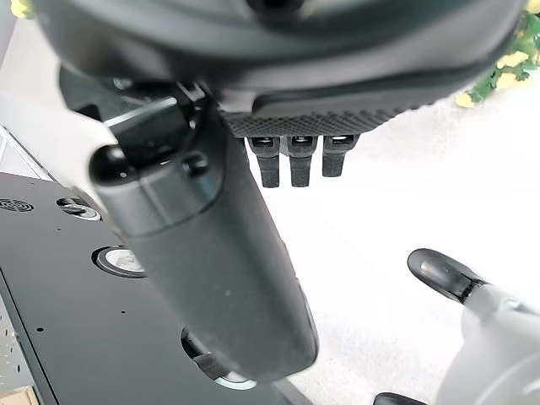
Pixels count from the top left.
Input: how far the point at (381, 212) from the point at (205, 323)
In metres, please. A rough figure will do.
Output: 0.51 metres or so.
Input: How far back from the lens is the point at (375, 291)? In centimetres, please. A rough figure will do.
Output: It's 51 centimetres away.
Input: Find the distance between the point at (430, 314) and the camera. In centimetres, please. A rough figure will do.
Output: Maybe 46 centimetres.
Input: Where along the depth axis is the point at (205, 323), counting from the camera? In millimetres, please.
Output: The point at (205, 323) sits about 71 millimetres away.
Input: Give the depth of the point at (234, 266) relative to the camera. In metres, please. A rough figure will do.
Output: Its depth is about 0.07 metres.
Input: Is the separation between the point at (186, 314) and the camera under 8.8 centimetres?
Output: yep
